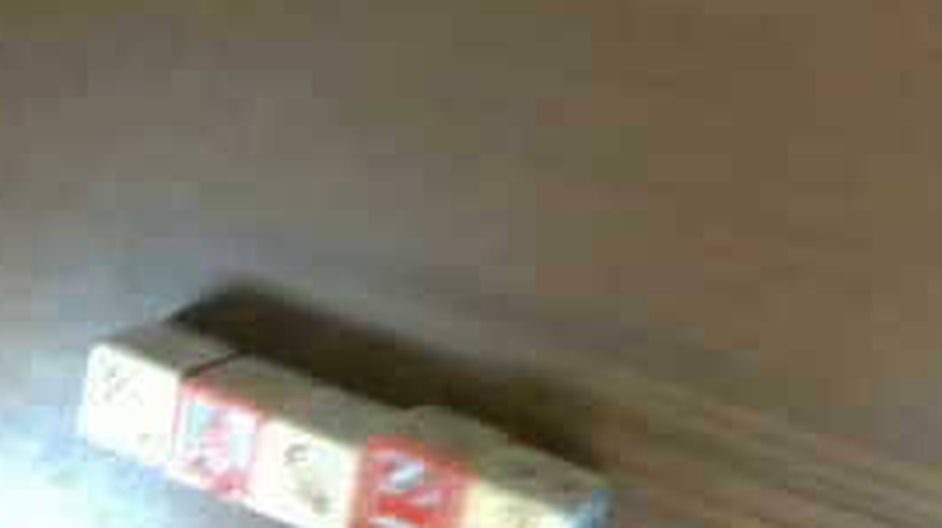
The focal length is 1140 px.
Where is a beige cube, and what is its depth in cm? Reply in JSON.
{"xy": [152, 354], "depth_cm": 32.8}
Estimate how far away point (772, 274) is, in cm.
29.5
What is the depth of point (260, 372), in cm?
33.4
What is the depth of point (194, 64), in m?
0.35
